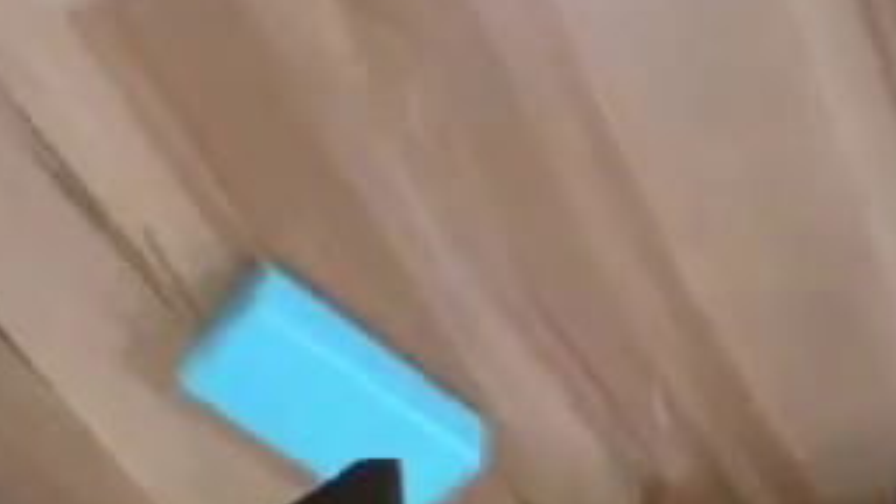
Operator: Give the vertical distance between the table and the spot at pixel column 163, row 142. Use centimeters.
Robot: 0.0
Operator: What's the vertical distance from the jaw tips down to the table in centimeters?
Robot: 12.0
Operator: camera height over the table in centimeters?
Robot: 20.1
